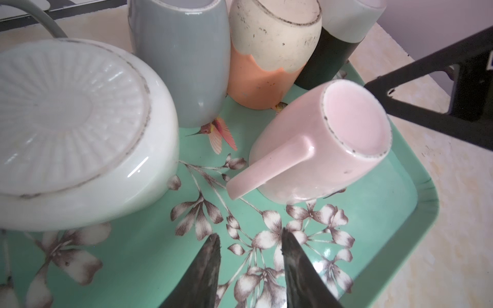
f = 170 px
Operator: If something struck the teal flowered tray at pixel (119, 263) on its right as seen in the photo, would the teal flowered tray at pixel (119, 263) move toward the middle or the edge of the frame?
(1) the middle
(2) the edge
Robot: (2) the edge
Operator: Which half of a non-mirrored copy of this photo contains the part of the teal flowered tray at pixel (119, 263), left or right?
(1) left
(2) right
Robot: (1) left
